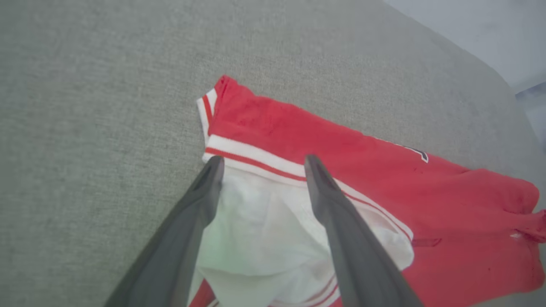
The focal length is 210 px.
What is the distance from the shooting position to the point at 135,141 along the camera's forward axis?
0.13 meters

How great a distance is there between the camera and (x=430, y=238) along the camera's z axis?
0.623 feet

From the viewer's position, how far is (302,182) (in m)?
0.15

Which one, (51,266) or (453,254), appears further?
(453,254)

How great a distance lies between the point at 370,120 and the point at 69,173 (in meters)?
0.24

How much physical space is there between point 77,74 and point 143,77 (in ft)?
0.13

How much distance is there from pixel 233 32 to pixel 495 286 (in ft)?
1.25

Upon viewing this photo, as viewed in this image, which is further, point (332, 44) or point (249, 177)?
point (332, 44)

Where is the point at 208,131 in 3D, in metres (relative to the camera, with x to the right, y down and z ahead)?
(-0.045, -0.011, 0.147)

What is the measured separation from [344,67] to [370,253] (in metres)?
0.21

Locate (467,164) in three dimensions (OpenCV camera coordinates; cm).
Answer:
(24.6, 2.3, 25.3)

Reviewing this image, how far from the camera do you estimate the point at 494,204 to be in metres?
0.24

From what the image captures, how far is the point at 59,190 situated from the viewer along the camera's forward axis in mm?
111

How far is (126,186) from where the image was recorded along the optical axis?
0.407ft

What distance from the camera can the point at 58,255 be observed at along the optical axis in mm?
105

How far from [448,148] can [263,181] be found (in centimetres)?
24.9

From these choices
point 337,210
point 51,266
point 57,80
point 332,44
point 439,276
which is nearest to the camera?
point 337,210

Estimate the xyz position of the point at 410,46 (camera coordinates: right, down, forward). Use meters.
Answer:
(0.214, -0.154, 0.313)

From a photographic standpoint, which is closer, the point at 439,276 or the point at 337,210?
the point at 337,210

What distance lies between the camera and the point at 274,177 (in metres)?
0.15

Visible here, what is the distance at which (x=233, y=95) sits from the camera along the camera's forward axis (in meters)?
0.16

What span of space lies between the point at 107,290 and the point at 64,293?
0.02 m

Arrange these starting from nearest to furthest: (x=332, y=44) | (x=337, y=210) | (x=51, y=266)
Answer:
(x=337, y=210)
(x=51, y=266)
(x=332, y=44)
